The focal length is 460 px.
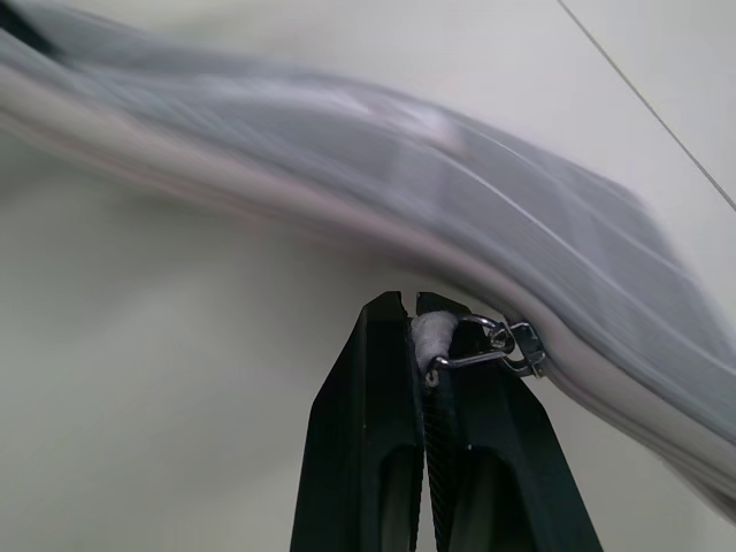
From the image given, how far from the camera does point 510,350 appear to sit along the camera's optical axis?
0.076 meters

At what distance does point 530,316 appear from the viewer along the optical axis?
0.246 ft

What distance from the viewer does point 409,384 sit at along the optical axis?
0.066 meters

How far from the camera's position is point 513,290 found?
0.077m

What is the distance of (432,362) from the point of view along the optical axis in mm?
70

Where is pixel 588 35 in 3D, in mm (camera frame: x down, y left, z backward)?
(-119, -111, -222)

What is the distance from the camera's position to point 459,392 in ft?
0.213

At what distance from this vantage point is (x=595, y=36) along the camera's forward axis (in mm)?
223

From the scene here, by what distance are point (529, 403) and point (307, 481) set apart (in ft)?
0.110

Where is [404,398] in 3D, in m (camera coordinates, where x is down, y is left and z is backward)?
(0.017, -0.006, -0.064)

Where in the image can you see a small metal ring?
(506, 340)

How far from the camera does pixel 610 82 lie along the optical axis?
0.691ft
